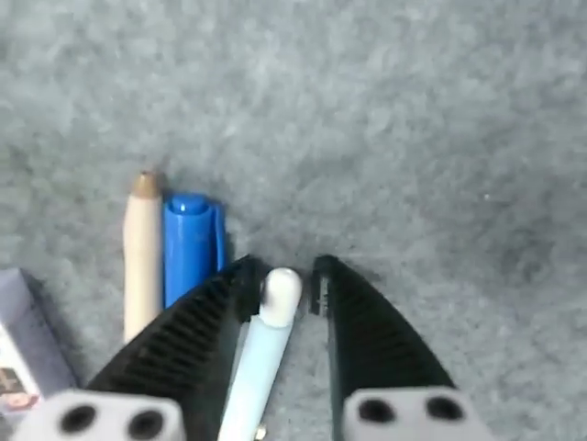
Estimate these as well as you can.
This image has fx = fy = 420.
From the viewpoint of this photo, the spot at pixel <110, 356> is 137mm away.
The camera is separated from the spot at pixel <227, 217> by 113mm.
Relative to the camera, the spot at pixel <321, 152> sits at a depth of 104mm.
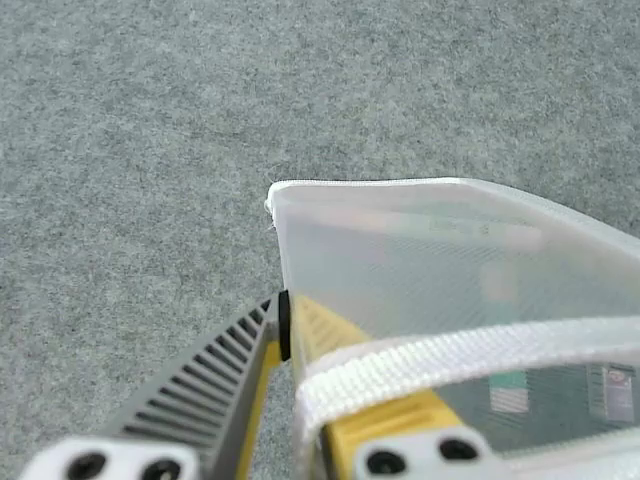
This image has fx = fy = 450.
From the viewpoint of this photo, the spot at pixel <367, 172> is 290mm away.
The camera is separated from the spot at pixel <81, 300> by 266mm.
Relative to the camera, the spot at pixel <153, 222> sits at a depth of 278mm.
